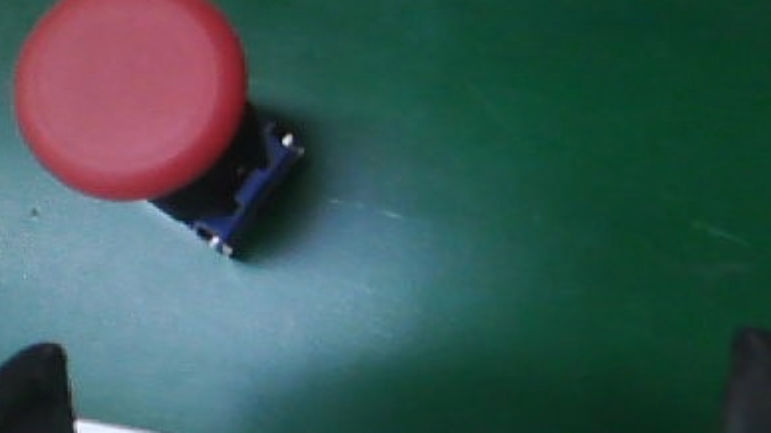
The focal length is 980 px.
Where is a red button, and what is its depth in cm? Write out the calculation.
Pixel: (130, 84)
Endpoints: (14, 87), (245, 87)
Size in the image = 245 - 14 = 231 px
True size ≈ 3.4 cm
Depth = focal length · true size / size in the image = 980 · 3.4 / 231 = 14.4 cm
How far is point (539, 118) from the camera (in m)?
0.23
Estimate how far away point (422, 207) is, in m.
0.23
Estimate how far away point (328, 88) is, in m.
0.24
